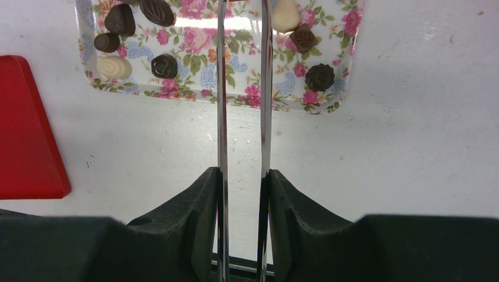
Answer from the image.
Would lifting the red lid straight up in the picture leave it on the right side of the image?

no

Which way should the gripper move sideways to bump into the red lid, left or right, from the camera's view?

left

